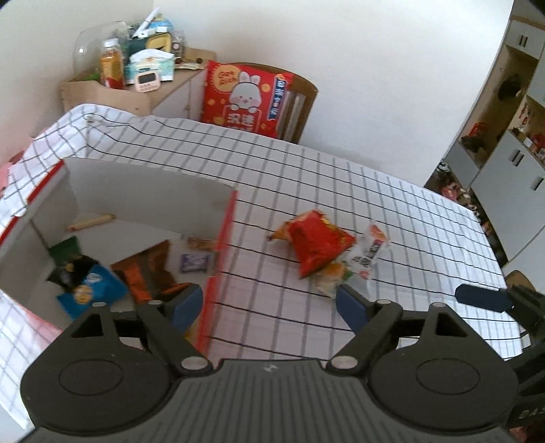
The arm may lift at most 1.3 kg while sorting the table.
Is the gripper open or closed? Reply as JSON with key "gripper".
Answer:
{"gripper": "open"}
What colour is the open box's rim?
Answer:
Mostly red
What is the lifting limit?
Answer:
The arm may lift at most 1.3 kg.
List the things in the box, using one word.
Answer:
Packets
How far back from the lens is the red cushion @ (x=243, y=99), in centimetres?
Answer:
93.9
Please tell me the depth of the blue pack @ (x=91, y=289) as seen from the camera. [centimetres]
Answer:
24.1
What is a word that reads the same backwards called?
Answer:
A palindrome
Tell me the distance between the camera and the thin roll @ (x=91, y=222). [centimetres]
Answer:
33.0
Report the depth value at the box @ (x=150, y=191). [centimetres]
Answer:
31.4
